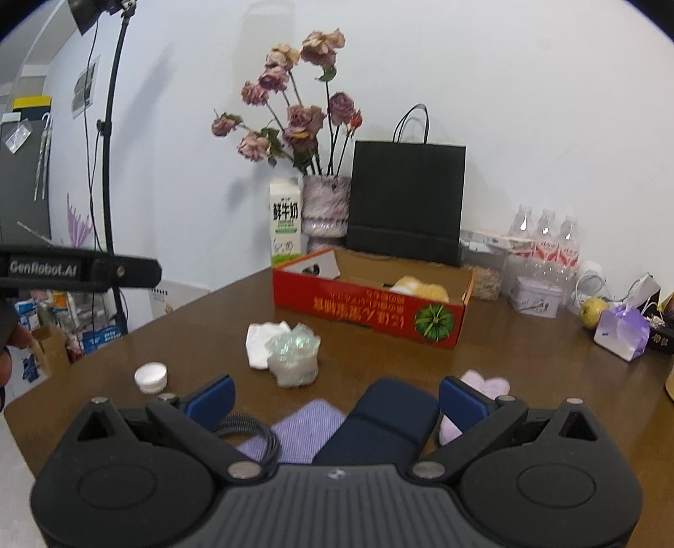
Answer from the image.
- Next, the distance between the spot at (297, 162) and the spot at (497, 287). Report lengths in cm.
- Best guess: 54.3 centimetres.
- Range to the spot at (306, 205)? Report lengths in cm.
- Close to 71.3 centimetres.
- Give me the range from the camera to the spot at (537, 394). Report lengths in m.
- Somewhere near 0.329 metres.
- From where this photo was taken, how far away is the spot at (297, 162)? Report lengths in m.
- The camera is 0.687 metres from the spot at (297, 162).
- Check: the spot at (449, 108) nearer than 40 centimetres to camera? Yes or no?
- no
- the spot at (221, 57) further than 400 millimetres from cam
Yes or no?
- yes
